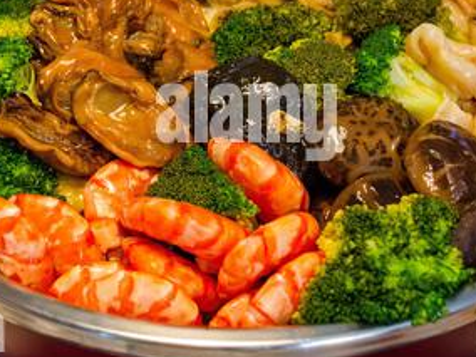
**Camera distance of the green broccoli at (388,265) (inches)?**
~21.6 inches

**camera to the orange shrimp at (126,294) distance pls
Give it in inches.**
~21.7 inches

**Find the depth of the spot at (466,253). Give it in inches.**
~21.9 inches

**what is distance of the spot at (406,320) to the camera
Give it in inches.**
~21.1 inches

